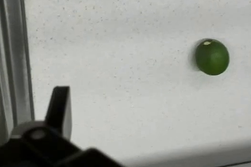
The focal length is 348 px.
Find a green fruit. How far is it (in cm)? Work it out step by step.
Location: (213, 56)
Edge pixels: (192, 57), (229, 57)
Span in the image = 229 - 192 = 37 px
Actual span ≈ 6.1 cm
Depth = focal length × actual span / span in the image = 348 × 6.1 / 37 = 57.4 cm
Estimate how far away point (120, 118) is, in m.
0.666
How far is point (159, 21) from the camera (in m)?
0.583
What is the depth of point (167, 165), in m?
0.754
